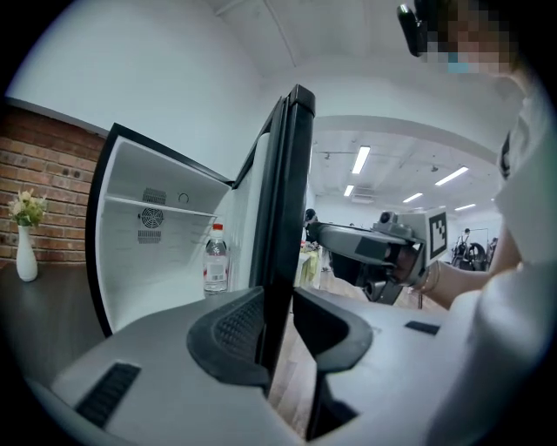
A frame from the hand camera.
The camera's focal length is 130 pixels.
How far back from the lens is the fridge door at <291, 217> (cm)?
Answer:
Approximately 9.7 cm.
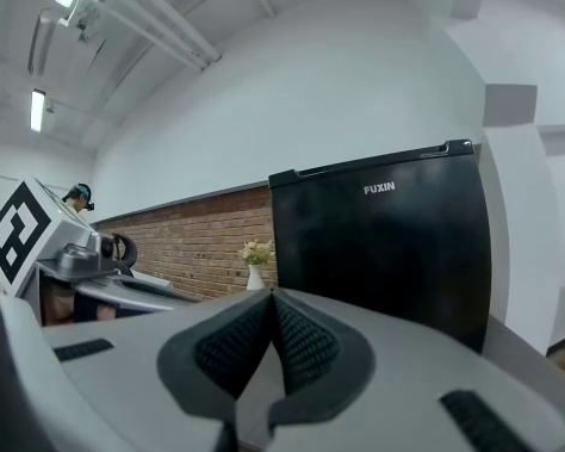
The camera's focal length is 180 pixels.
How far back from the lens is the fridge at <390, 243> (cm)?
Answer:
Approximately 28.3 cm.
